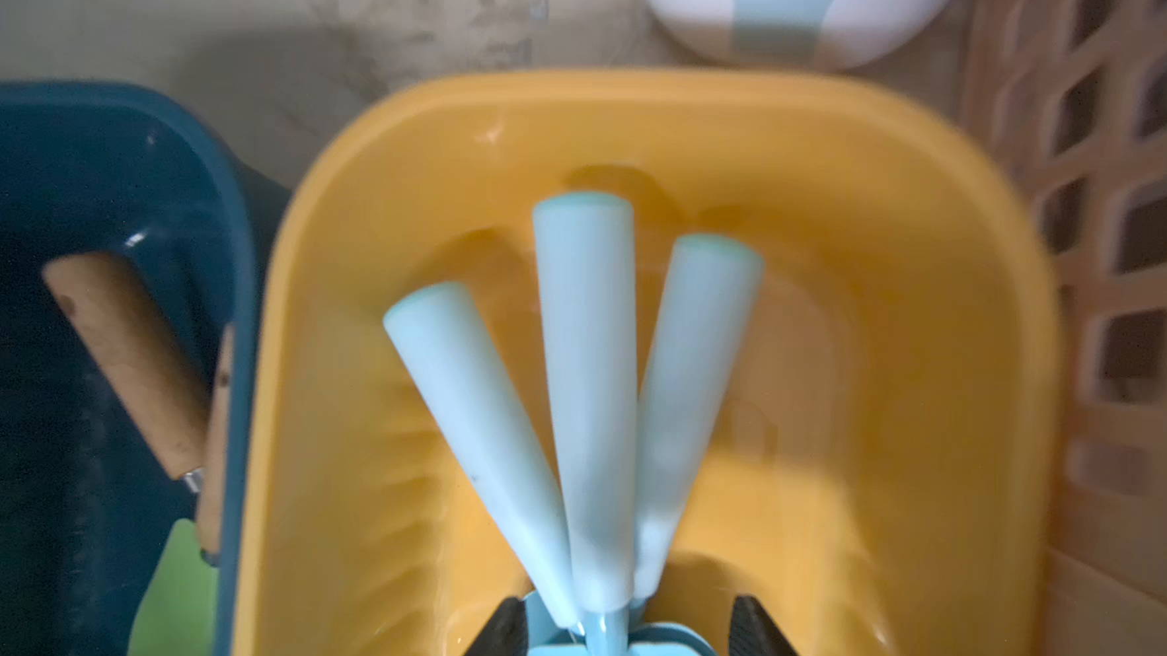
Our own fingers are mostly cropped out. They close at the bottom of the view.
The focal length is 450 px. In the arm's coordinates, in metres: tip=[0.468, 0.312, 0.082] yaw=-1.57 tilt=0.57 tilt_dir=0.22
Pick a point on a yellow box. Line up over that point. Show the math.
Yellow box: pixel (865, 509)
Going straight down, the gripper lands at: (645, 578)
Offset right in the picture ≈ 0.063 m
Offset up in the picture ≈ 0.020 m
Picture right, in the arm's axes = (cos(yaw), sin(yaw)) = (cos(-1.57), sin(-1.57)) = (0.001, -1.000)
Picture up, in the arm's axes = (-sin(yaw), cos(yaw)) = (1.000, 0.001)
Move = offset right × picture right + offset up × picture up = 0.063 × (0.001, -1.000) + 0.020 × (1.000, 0.001) = (0.020, -0.063) m
Goal = tip + move = (0.468, 0.312) + (0.020, -0.063) = (0.488, 0.249) m
Length of the move = √(0.020² + (-0.063)²) = 0.066 m
Lined up to begin with (within 0.02 m)? 0.066 ≥ 0.02, so no
